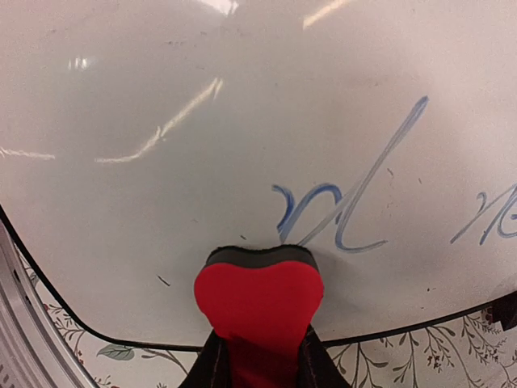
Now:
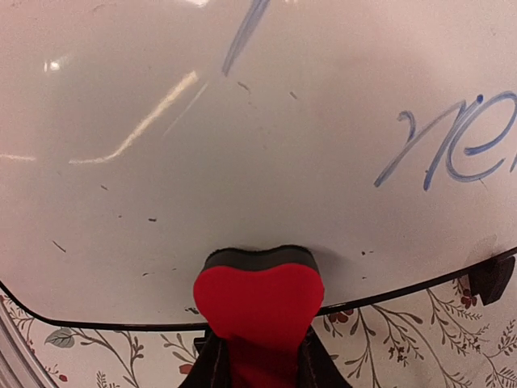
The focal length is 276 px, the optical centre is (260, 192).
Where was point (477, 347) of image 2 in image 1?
[496, 357]
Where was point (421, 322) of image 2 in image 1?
[454, 334]
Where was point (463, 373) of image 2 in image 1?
[483, 380]
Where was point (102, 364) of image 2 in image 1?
[165, 377]
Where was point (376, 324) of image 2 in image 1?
[420, 336]
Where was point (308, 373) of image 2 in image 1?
on the gripper
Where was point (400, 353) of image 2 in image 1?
[436, 361]
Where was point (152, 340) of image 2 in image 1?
hidden
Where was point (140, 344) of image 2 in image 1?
hidden
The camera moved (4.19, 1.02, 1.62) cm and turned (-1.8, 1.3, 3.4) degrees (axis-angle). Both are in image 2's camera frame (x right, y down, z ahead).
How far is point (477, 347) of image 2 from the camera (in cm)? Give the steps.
In image 1: (496, 357)
Lens distortion: too large to triangulate
Estimated depth ≈ 12.0 cm
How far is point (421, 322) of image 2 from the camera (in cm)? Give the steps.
In image 1: (454, 334)
Lens distortion: too large to triangulate
Estimated depth ≈ 12.9 cm
